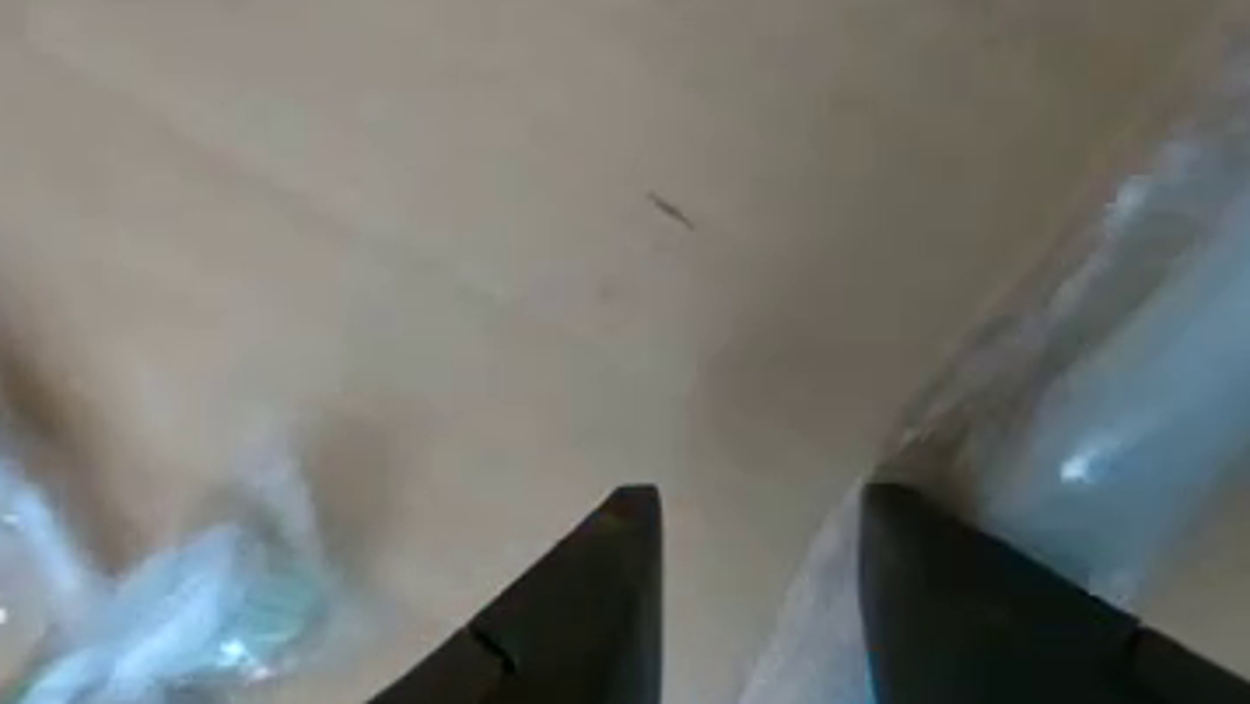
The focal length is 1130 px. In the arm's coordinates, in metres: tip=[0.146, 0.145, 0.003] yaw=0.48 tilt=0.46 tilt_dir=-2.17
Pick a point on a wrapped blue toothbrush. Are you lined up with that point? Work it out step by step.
Wrapped blue toothbrush: pixel (1202, 330)
Spot straight below the gripper: (777, 484)
Gap right in the picture: about 0.033 m
Gap up in the picture: about 0.027 m
Picture right, in the arm's axes = (cos(yaw), sin(yaw)) = (cos(0.48), sin(0.48)) = (0.887, 0.462)
Picture up, in the arm's axes = (-sin(yaw), cos(yaw)) = (-0.462, 0.887)
Move = gap right * picture right + gap up * picture up = 0.033 * (0.887, 0.462) + 0.027 * (-0.462, 0.887) = (0.017, 0.039) m
New position = tip + move = (0.146, 0.145) + (0.017, 0.039) = (0.163, 0.184) m
Distance to move = sqrt(0.017^2 + 0.039^2) = 0.043 m
Lined up (within 0.02 m)? 0.043 >= 0.02, so no
